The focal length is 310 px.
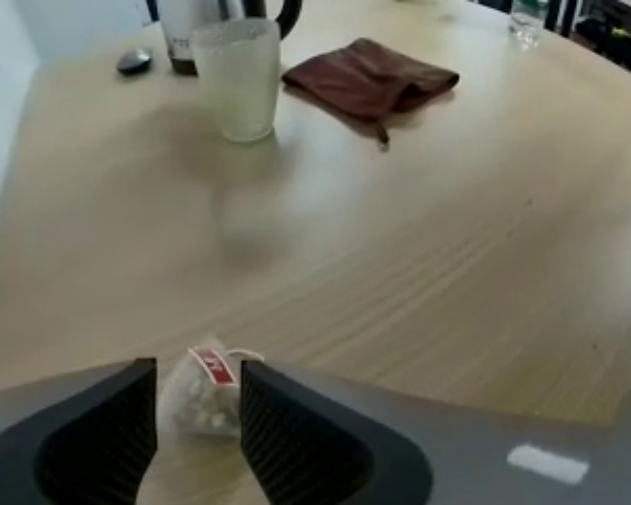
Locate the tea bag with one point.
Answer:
[204, 397]

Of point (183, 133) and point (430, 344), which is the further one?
point (183, 133)

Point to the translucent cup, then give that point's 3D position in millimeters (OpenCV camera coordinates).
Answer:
(235, 78), at (-58, -144, 234)

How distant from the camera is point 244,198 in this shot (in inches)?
9.26

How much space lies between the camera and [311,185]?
9.74 inches

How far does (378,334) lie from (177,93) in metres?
0.356

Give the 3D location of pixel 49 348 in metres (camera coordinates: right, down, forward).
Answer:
(-0.157, 0.067, 0.147)

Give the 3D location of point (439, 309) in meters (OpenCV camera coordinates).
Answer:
(0.072, 0.033, 0.194)

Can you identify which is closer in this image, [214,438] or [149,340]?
[214,438]

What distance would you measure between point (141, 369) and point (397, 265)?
0.164 metres

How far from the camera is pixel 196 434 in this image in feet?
0.457

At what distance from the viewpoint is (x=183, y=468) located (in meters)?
0.130

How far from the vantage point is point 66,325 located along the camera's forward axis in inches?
6.23

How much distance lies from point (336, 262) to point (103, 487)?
0.552 ft

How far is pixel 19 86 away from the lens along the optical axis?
360mm

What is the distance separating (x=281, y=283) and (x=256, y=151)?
0.444 ft

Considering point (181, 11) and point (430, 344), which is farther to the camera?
point (181, 11)

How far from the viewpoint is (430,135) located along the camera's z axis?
29.7 centimetres

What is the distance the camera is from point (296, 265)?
20.4 cm
